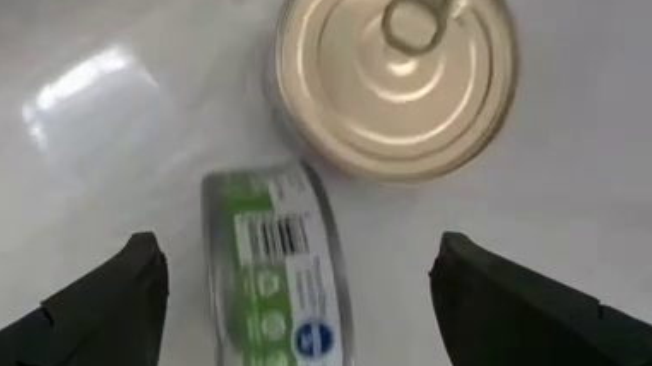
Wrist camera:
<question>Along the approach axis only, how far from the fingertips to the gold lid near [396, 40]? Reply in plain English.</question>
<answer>Moving straight along its axis, the tool tip reaches the level of the gold lid near [396, 40] after 4 inches.</answer>
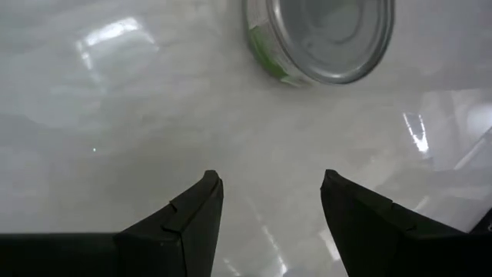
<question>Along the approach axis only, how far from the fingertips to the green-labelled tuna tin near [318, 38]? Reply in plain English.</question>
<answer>Moving straight along its axis, the tool tip reaches the level of the green-labelled tuna tin near [318, 38] after 2 inches.</answer>
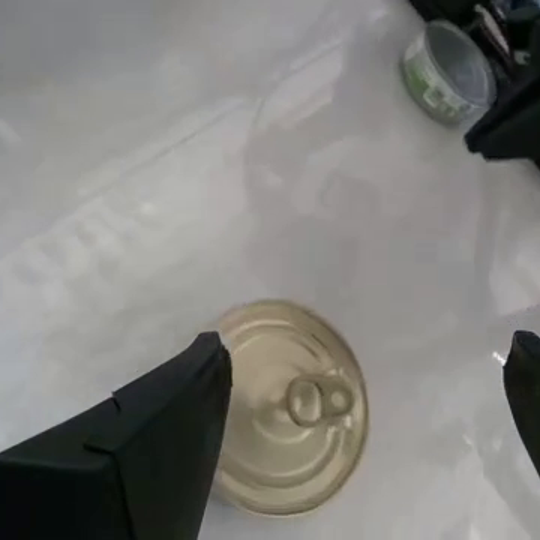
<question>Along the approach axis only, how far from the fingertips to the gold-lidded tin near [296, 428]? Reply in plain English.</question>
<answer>Moving straight along its axis, the tool tip reaches the level of the gold-lidded tin near [296, 428] after 3 inches.</answer>
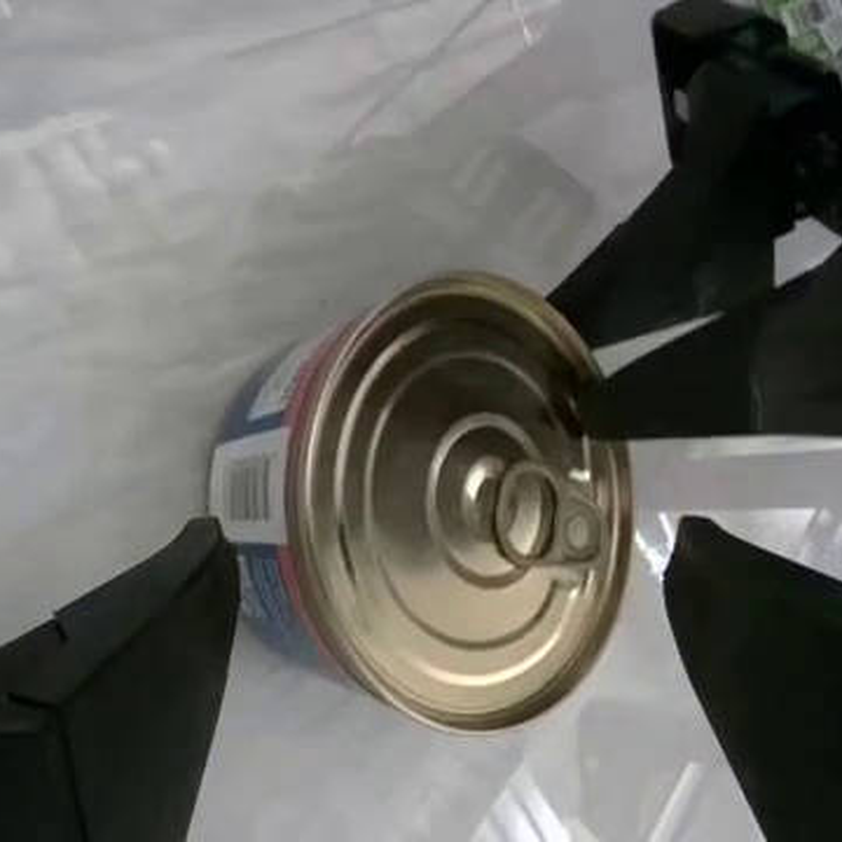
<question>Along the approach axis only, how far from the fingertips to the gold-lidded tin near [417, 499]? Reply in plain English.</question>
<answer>Moving straight along its axis, the tool tip reaches the level of the gold-lidded tin near [417, 499] after 1 inch.</answer>
